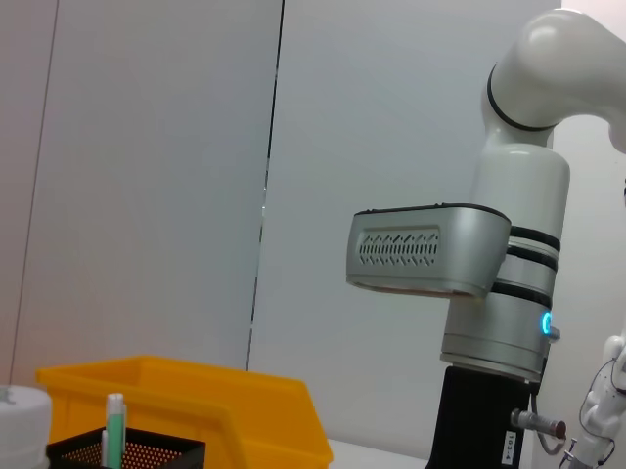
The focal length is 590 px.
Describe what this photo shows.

A white and silver robot arm with black bands and a small blue light reaches down on the right, in front of pale wall panels. At the lower left are an open yellow bin, a black mesh container with a green and white stick-like item in it, and part of a rounded white object. Part of another white robot arm shows at the far right edge.

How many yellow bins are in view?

There is one yellow bin.

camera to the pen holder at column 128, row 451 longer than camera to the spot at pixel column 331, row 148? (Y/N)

N

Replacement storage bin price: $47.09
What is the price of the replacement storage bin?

$47.09

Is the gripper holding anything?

No object can be seen held in a gripper in this view.

